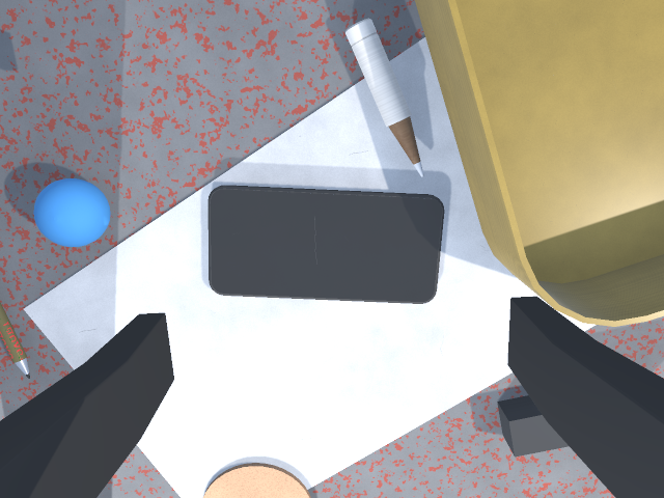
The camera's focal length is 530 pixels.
Tell which is farther away: the surface at <307, 325> or the ball at pixel <72, 213>.
the surface at <307, 325>
How far away does the phone at pixel <324, 244> sit from the point where this was shot, in centimeters?
34.7 cm
What is the depth value of the marker at pixel <384, 86>, in centimeters?
31.5 cm
Guess how far the bin at pixel <615, 145> is from the lens. (in centimeters)
33.7 cm
So how far away from us is the surface at <198, 162> in this picture, in centimeters?
34.4 cm
Let me know whether the surface at <356, 71> is farther from the camera than 20 cm.
yes
